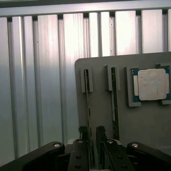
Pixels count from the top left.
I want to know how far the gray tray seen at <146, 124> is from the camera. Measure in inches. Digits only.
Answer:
8.2
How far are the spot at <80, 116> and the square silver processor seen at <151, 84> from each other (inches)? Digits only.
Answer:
4.4
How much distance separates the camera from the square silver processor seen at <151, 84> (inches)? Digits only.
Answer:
7.7
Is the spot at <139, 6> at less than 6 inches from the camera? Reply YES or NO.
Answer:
NO.
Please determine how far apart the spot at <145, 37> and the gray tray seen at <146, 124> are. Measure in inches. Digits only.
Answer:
5.2
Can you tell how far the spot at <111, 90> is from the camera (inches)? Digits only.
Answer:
7.4
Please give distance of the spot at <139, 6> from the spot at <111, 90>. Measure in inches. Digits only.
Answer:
5.4
